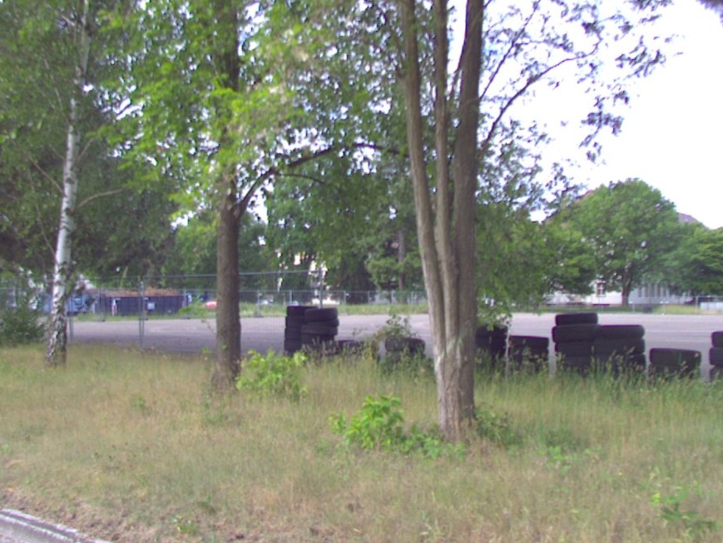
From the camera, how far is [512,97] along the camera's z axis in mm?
7368

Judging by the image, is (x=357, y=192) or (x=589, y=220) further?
(x=357, y=192)

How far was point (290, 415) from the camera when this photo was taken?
828 centimetres

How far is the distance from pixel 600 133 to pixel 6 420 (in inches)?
259

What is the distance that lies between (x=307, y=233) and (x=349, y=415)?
242 centimetres

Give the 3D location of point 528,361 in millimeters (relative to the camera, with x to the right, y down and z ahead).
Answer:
(2052, 1093, 10457)

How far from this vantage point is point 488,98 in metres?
7.33

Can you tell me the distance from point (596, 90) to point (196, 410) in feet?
16.4

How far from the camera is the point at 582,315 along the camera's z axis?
11.7 m

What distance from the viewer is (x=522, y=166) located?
761 cm

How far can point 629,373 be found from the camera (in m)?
10.1

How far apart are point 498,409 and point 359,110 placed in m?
2.78

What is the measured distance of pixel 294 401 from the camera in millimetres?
8908

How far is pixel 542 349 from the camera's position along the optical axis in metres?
11.7

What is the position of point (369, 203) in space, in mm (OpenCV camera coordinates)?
(88, -827, 10435)

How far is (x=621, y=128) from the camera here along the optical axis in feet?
25.0

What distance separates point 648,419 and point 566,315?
3625 mm

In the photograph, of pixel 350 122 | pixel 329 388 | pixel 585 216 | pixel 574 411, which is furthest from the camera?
pixel 329 388

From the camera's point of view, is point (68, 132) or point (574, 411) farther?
point (68, 132)

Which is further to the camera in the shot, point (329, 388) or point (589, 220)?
point (329, 388)

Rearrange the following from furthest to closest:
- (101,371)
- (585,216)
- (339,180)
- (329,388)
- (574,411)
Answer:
(101,371), (329,388), (339,180), (574,411), (585,216)

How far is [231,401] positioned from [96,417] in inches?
58.4

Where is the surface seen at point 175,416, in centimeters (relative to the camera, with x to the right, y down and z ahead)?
(-195, 147, 851)
